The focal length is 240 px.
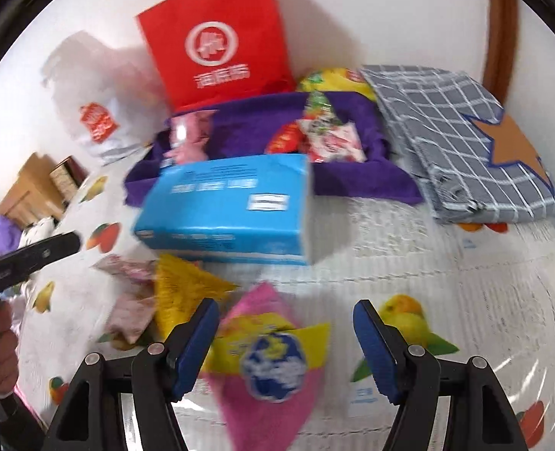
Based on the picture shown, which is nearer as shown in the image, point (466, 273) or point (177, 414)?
point (177, 414)

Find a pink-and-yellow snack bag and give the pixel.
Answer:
(270, 368)

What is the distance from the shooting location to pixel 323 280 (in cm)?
18.5

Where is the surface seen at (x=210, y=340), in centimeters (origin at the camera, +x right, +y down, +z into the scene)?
(-3.1, 5.1, 9.4)

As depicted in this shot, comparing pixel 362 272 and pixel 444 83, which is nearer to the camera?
pixel 362 272

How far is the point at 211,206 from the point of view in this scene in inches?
6.92

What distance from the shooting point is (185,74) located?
33.3 cm

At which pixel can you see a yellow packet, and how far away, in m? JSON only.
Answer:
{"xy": [182, 294], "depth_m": 0.148}

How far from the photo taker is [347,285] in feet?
0.584

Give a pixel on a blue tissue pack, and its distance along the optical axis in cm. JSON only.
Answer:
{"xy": [229, 206], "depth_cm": 17.2}

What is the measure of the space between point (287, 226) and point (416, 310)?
121mm

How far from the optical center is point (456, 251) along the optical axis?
17.2 centimetres

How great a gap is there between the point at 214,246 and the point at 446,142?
0.940 feet

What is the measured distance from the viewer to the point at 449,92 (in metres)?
0.279

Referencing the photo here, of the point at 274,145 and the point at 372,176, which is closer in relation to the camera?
the point at 372,176

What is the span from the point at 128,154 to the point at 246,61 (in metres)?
0.316

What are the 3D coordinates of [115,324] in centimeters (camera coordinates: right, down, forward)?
(-15.3, 8.9, 16.7)

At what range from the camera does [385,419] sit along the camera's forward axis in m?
0.106

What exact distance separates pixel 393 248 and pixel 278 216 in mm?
108

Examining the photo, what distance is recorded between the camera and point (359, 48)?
352 mm
